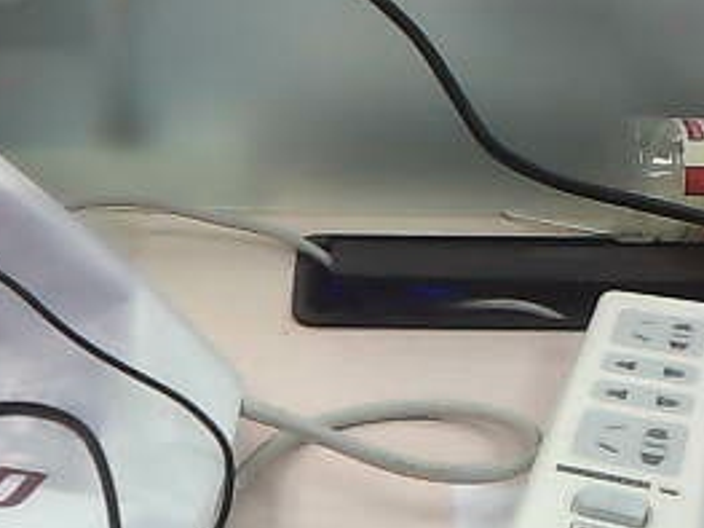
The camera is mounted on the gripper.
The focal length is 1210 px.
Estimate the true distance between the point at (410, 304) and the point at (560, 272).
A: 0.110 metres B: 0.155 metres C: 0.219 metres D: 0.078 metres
D

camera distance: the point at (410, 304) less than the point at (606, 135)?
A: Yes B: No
A

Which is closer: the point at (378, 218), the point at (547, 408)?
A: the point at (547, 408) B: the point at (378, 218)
A

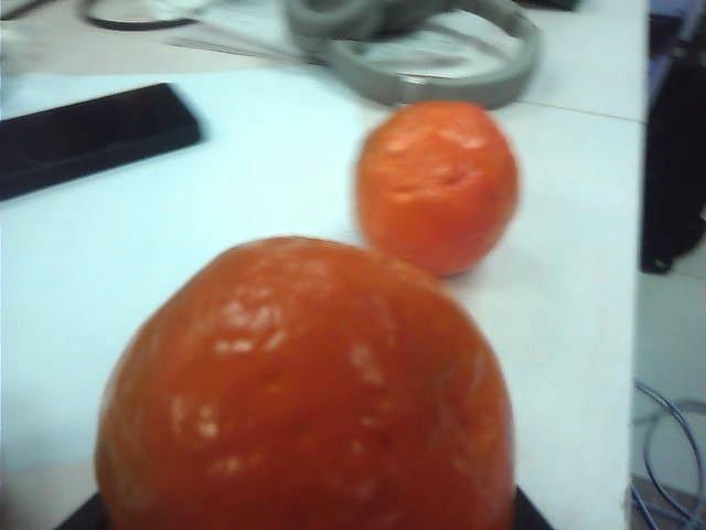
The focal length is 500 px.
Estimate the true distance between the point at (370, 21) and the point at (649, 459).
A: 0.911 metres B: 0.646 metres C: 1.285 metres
A

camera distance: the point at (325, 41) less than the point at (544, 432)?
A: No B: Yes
A

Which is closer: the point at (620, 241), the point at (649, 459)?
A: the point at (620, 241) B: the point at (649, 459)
A

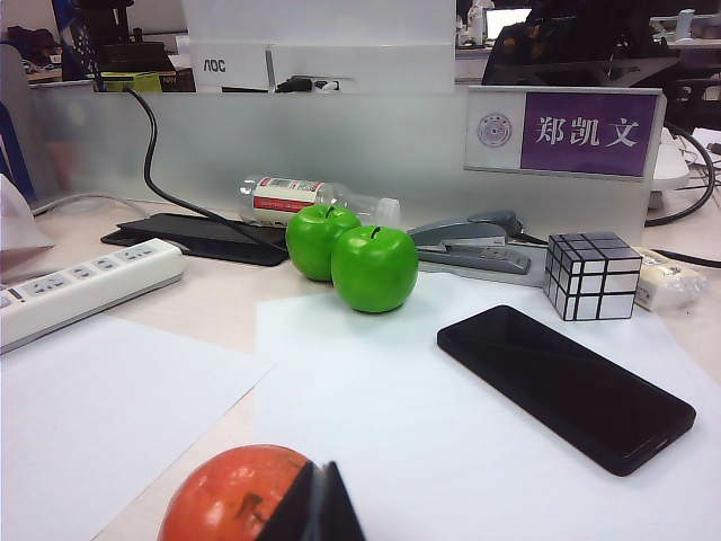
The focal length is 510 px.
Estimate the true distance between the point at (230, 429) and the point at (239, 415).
0.015 metres

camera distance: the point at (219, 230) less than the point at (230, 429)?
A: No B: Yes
A

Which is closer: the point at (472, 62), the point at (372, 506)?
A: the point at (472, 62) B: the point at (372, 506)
B

